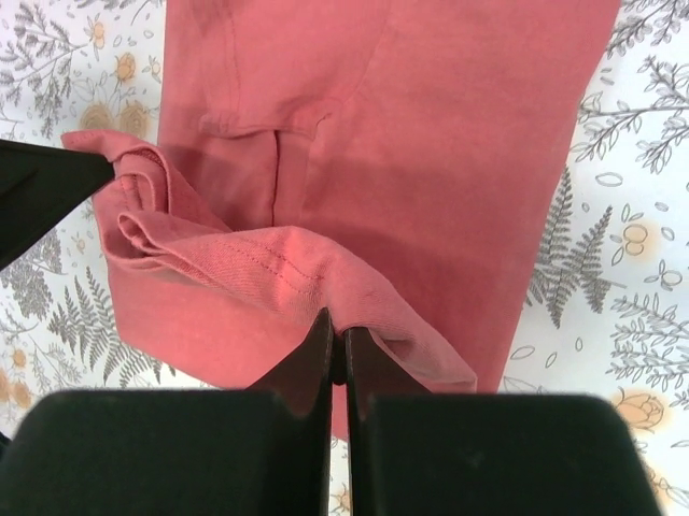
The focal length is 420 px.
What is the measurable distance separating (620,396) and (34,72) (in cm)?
46.4

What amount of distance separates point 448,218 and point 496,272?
35 mm

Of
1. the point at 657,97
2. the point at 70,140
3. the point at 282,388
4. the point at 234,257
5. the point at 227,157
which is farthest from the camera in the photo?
the point at 227,157

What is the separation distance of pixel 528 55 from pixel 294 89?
12.2cm

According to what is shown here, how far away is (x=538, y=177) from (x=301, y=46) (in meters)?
0.15

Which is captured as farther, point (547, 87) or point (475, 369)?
point (475, 369)

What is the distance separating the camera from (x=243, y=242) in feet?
0.53

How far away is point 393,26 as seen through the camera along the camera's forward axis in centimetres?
21.1

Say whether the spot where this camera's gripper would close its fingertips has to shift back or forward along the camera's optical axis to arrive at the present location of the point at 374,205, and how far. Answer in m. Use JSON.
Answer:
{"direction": "forward", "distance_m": 0.077}

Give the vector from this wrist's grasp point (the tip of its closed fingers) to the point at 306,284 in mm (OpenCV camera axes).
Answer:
(-13, -11, 5)

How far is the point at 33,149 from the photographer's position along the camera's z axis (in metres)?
0.19

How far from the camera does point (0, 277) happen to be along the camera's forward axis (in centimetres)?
40.4

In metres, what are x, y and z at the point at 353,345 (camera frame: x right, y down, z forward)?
(0.002, 0.021, 0.105)

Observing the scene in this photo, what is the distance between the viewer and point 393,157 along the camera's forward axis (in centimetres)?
22.4

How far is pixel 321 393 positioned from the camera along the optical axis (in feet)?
0.25

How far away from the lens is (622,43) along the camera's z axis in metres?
0.18

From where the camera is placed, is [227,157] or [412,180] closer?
[412,180]

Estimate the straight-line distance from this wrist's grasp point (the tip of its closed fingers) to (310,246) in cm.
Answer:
2.8

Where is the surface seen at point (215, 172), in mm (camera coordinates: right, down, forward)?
(-81, -57, 266)

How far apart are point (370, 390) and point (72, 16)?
1.244 feet

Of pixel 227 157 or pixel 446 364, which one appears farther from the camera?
pixel 227 157

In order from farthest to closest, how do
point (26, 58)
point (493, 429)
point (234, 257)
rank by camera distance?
point (26, 58) > point (234, 257) > point (493, 429)

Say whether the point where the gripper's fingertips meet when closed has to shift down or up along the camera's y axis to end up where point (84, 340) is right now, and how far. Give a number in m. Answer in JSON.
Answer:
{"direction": "down", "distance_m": 0.048}

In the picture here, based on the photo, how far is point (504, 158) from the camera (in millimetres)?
202

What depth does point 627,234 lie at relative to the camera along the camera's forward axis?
0.19m

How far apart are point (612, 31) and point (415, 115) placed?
9.0cm

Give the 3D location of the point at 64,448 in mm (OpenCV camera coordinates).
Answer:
(-21, 14, 31)
